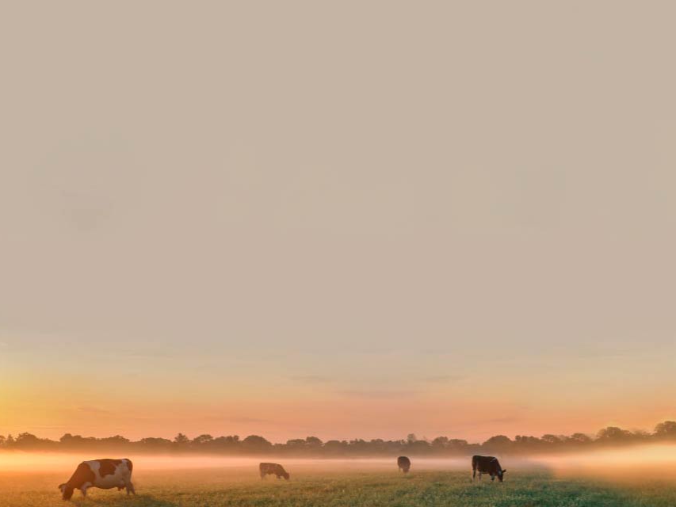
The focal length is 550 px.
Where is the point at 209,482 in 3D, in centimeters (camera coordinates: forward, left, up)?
(4949, 1182, -2112)

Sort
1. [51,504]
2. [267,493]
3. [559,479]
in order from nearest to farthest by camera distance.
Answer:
[51,504], [267,493], [559,479]

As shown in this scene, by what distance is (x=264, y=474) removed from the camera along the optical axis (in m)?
61.7

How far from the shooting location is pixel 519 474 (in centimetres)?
6345

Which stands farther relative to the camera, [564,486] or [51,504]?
[564,486]

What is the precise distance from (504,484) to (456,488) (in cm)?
664

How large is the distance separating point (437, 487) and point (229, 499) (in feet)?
55.1

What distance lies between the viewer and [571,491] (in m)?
40.6

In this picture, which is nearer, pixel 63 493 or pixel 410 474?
pixel 63 493

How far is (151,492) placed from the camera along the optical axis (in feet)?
123

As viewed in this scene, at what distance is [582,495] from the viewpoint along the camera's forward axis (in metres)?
38.0

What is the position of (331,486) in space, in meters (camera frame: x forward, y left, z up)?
(43.54, 0.57, -18.58)

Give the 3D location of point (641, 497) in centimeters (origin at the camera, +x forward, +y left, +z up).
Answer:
(3829, -2043, -1656)

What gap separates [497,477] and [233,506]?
29.8m

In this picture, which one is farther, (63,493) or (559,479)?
(559,479)

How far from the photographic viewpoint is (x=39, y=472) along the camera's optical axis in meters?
73.1

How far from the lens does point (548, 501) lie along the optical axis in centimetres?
3472

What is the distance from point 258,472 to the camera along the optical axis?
77329 mm

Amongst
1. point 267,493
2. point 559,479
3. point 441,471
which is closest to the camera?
point 267,493

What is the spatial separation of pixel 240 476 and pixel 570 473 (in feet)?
132

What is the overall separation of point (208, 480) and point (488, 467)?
27.0 m

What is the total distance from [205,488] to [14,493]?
44.2 feet

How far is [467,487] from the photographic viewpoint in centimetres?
4282
